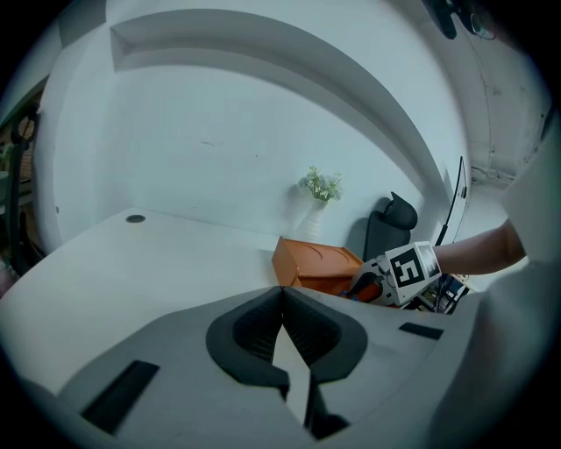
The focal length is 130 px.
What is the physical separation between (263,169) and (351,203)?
0.44 meters

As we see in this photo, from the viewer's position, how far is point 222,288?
22.6cm

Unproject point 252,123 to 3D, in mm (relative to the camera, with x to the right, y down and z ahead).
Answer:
(-94, -331, 365)

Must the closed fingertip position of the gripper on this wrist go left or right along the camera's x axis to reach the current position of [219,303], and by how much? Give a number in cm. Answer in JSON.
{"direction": "left", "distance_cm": 4.7}

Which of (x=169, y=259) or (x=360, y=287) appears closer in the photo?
(x=169, y=259)

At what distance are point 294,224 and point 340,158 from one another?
13.52 inches

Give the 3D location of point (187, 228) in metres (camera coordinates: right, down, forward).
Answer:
(-0.300, 0.012, 0.372)

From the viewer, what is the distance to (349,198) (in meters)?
0.58

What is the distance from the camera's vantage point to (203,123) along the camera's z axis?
32.3 cm

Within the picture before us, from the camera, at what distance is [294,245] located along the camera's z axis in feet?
1.10

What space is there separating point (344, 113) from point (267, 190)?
1.492 ft

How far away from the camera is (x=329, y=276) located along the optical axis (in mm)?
266

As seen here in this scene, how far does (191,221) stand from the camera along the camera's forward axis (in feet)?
1.38

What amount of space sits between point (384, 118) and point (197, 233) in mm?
939

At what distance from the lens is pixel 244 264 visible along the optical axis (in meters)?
0.32

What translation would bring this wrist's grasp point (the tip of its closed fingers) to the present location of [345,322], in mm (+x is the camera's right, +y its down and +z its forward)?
(26, -2, -54)

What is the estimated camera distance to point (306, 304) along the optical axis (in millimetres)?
78

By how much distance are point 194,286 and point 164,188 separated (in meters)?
0.37

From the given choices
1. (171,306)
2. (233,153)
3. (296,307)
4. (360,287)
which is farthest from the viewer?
(233,153)

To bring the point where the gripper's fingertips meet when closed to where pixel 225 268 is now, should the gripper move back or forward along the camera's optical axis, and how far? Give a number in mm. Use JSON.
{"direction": "forward", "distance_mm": 169}

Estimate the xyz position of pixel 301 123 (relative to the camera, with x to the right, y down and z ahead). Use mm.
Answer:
(75, -363, 403)

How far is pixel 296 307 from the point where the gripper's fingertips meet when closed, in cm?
2.5

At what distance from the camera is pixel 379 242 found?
612 millimetres

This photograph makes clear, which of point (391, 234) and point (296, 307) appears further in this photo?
point (391, 234)

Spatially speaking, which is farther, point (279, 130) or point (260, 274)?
point (279, 130)

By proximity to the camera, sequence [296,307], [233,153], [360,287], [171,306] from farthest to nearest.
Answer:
[233,153]
[360,287]
[171,306]
[296,307]

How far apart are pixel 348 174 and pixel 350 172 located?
0.01m
